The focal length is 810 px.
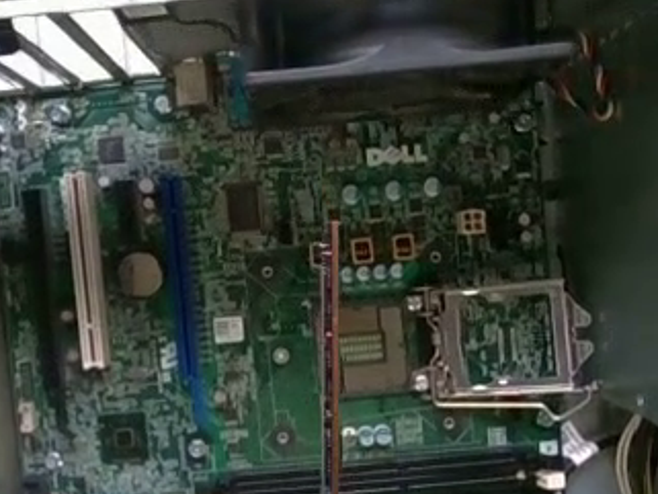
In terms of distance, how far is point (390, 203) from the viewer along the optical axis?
0.362 meters

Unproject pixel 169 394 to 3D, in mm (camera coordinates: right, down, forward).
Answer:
(-72, 67, 359)

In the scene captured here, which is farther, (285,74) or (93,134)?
(93,134)

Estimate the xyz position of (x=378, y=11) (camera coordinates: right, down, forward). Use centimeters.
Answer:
(1.3, -6.3, 22.2)

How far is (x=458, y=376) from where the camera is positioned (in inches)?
14.02

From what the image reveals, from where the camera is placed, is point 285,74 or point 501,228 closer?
point 285,74

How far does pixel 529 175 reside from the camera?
36.4 cm

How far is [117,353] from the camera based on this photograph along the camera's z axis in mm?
358

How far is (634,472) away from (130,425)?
8.98 inches

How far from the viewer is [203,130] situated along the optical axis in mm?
359

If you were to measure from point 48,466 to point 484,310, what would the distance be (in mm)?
208

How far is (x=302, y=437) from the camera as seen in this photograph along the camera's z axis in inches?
14.25

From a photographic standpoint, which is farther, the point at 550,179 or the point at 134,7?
the point at 550,179

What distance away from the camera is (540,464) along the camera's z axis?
357 millimetres

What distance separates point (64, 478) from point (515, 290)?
218 millimetres

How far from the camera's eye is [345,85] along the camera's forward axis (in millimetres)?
230

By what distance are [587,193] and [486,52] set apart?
0.138 metres

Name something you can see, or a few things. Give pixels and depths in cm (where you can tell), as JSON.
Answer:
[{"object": "ram", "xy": [331, 382]}, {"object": "square socket", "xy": [499, 343], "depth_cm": 36.5}]
